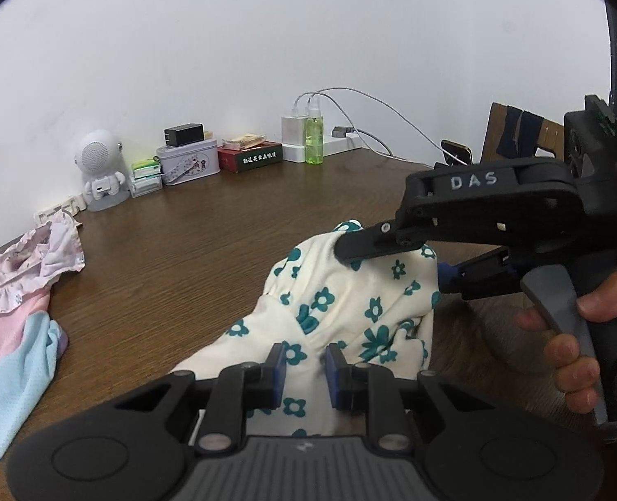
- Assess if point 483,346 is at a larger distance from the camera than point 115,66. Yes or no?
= no
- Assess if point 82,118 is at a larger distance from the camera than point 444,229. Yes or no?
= yes
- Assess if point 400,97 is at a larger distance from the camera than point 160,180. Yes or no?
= yes
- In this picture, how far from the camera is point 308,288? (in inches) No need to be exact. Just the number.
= 7
